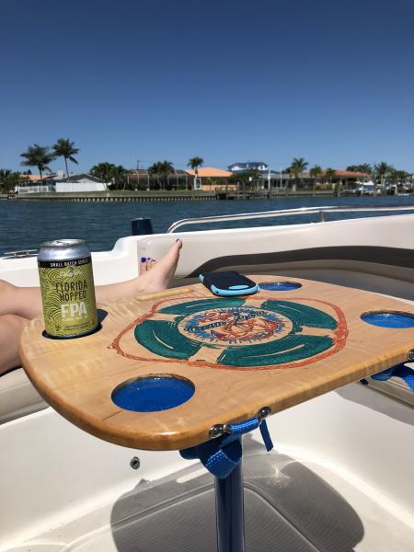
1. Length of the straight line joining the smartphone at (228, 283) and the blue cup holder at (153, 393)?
About 35.4 cm, straight-line.
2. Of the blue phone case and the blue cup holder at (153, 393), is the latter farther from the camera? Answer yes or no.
no
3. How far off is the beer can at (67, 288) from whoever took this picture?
The depth is 73.6 cm.
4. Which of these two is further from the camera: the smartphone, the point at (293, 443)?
The point at (293, 443), I'd say.
